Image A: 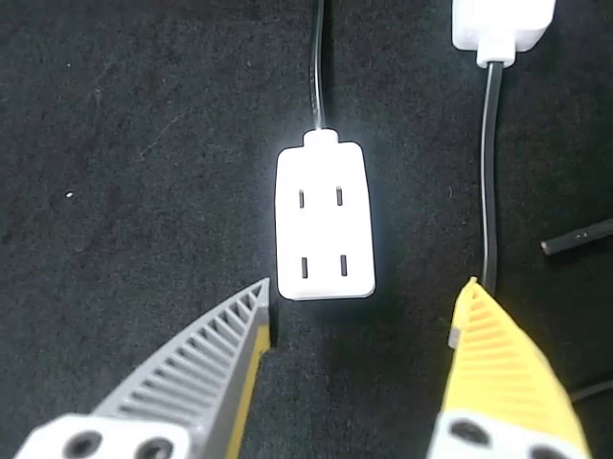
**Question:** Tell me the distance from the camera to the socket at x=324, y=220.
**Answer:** 5.2 inches

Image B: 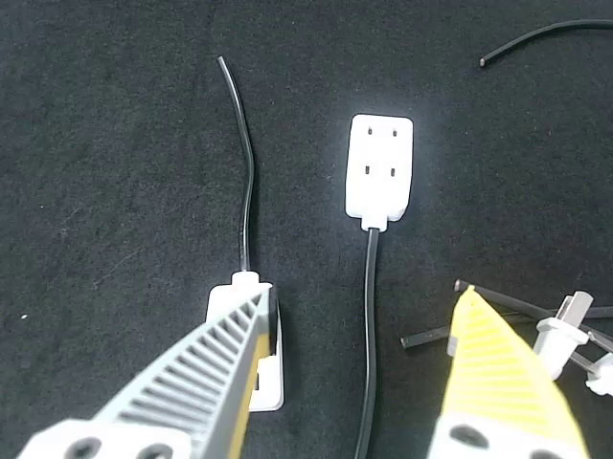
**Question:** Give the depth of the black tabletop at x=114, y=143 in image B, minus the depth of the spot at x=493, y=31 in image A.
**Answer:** 3.3 inches

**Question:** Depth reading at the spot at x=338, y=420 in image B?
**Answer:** 6.9 inches

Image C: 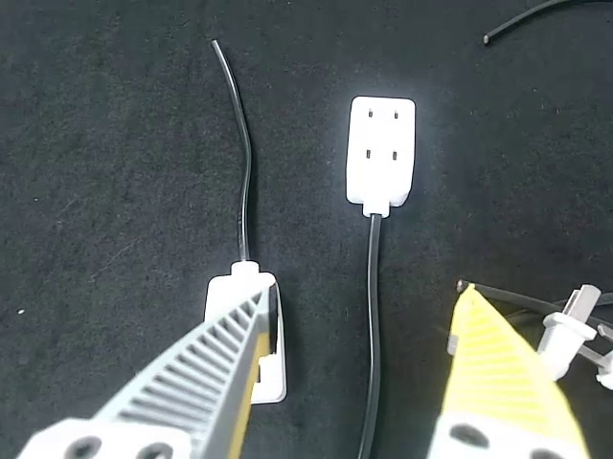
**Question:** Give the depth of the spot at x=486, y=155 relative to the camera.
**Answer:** 8.4 inches

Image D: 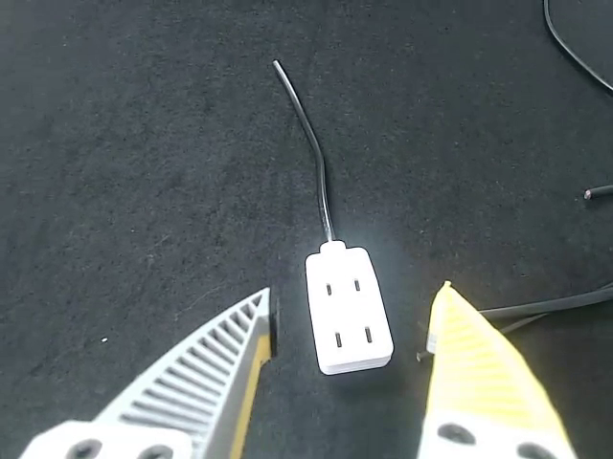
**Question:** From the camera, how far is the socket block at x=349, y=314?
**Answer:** 6.7 inches

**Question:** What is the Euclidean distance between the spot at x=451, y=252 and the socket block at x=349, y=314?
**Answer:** 2.5 inches

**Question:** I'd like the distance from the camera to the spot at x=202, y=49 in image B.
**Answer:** 9.8 inches

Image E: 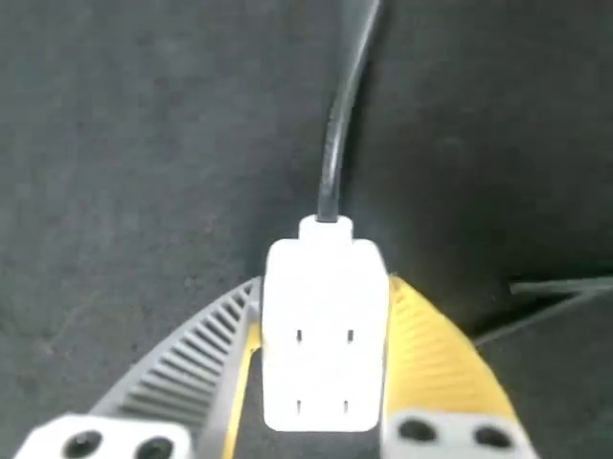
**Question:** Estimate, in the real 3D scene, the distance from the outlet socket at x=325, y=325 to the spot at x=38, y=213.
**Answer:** 2.7 inches

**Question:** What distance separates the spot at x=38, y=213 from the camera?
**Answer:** 3.9 inches

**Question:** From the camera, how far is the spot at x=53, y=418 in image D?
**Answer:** 6.9 inches

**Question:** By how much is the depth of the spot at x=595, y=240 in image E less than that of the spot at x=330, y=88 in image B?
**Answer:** 5.3 inches

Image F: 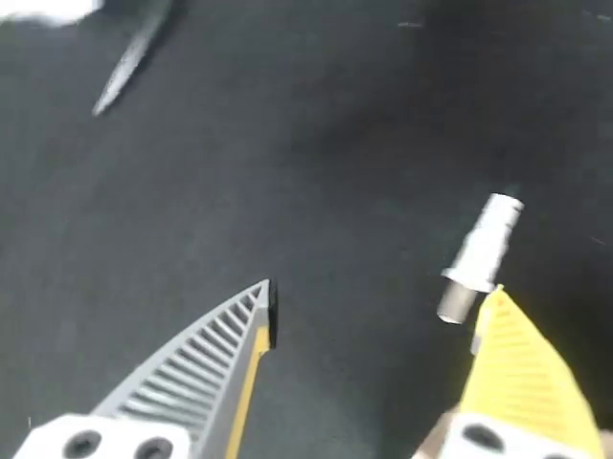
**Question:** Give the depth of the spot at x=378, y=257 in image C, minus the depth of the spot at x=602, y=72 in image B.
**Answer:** -2.0 inches

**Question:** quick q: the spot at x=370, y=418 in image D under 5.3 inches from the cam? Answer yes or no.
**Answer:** no

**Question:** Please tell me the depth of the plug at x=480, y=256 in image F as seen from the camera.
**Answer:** 7.1 inches

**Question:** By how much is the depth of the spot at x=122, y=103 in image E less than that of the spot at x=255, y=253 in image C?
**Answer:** 4.2 inches

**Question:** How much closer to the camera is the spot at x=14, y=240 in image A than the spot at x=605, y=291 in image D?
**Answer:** 1.0 inches

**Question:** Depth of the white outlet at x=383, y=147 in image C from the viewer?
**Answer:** 7.6 inches

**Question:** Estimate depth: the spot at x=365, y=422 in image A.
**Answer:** 5.5 inches

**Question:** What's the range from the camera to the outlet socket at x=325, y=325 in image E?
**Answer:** 3.6 inches

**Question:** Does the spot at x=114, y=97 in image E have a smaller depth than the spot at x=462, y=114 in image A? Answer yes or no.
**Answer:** yes

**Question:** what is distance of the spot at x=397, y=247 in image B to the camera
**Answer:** 8.0 inches

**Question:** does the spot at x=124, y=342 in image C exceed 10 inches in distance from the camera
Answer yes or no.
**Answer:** no

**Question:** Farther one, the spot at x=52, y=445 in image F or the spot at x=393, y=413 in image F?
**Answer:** the spot at x=393, y=413 in image F

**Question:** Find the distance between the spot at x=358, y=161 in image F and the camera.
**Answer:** 7.4 inches

